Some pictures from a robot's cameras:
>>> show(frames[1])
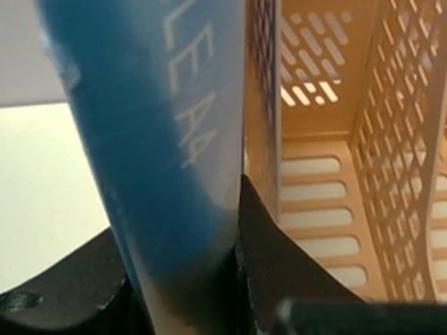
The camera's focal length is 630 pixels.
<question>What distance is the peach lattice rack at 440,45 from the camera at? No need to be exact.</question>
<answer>about 29 centimeters</answer>
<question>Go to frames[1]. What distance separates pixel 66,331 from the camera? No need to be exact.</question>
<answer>about 6 centimeters</answer>
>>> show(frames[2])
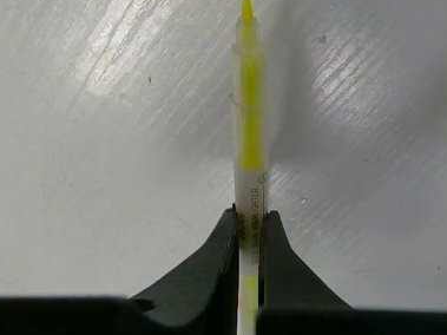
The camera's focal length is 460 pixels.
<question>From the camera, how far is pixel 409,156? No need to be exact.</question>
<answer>about 16 centimeters</answer>
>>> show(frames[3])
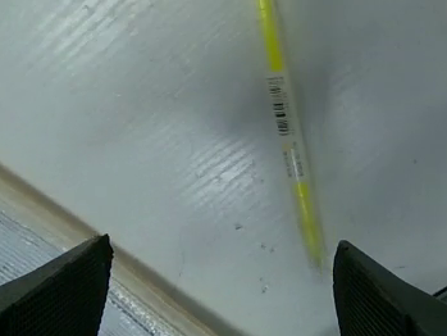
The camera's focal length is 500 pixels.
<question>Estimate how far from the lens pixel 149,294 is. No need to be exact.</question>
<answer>about 24 centimeters</answer>
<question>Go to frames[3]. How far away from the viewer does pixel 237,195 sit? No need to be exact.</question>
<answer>about 23 centimeters</answer>
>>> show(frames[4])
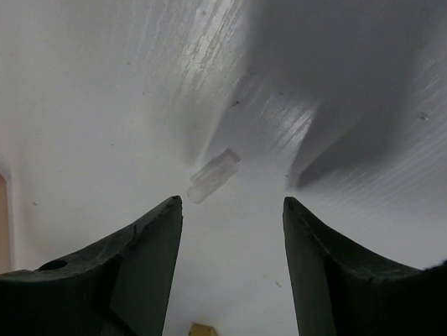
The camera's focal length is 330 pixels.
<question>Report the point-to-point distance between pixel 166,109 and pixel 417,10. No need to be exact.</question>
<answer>about 10 centimeters</answer>
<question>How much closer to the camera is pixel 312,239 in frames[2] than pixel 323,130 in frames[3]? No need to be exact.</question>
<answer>3 centimeters</answer>
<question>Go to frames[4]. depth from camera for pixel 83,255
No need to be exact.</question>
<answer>about 9 centimeters</answer>
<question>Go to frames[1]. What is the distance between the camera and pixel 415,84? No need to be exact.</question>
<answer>about 33 centimeters</answer>
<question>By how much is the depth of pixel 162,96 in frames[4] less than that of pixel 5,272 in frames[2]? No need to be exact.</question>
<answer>6 centimeters</answer>
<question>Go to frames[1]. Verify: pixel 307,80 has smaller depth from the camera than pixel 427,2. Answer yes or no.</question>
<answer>no</answer>
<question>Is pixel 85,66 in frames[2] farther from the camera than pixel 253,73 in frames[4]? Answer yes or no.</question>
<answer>yes</answer>
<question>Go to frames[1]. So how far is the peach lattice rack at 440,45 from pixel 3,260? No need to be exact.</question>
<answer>about 32 centimeters</answer>
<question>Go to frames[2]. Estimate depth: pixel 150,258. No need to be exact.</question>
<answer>about 19 centimeters</answer>
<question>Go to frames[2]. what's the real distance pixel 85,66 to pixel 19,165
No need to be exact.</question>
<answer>about 5 centimeters</answer>
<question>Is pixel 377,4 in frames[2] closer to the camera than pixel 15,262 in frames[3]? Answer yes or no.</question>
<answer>yes</answer>
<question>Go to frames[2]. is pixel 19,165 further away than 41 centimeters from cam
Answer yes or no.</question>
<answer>no</answer>
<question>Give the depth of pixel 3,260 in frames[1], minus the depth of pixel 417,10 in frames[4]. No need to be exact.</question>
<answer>35 centimeters</answer>
